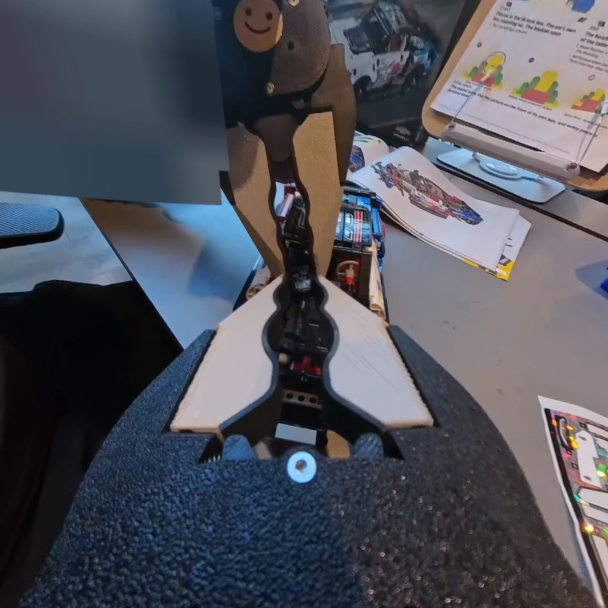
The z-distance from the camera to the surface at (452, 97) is 0.46 m.
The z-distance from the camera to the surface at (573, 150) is 0.38 m.
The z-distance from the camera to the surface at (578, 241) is 0.39 m.
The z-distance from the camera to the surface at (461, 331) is 0.25 m.
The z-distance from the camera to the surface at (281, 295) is 0.12 m.
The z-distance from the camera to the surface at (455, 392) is 0.07 m.
